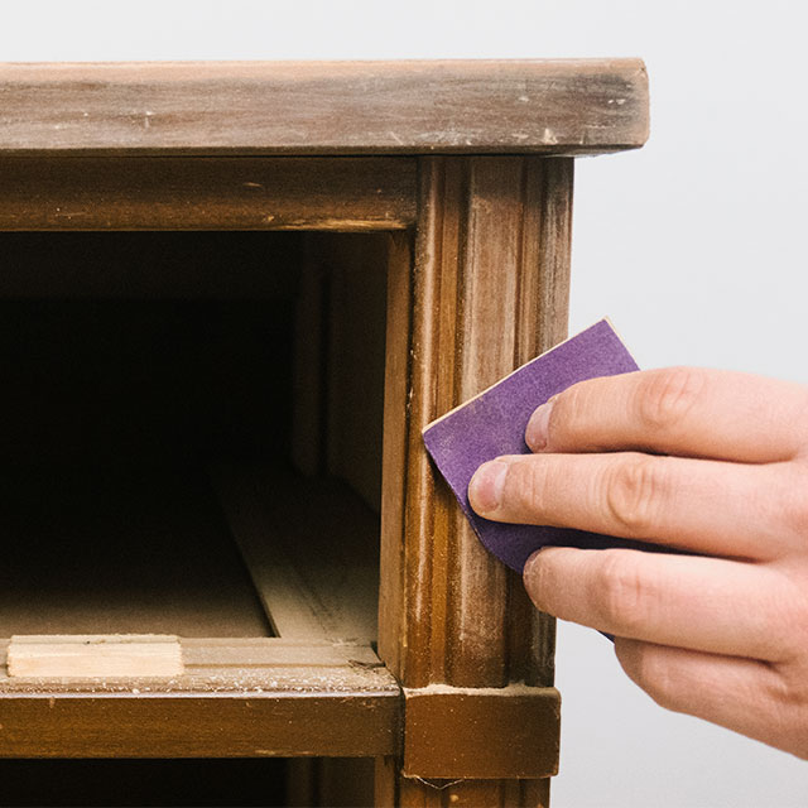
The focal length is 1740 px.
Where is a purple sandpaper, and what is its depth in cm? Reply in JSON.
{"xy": [508, 433], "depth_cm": 43.3}
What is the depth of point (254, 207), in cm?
42.7
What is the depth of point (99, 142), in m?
0.406
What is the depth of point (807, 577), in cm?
39.0
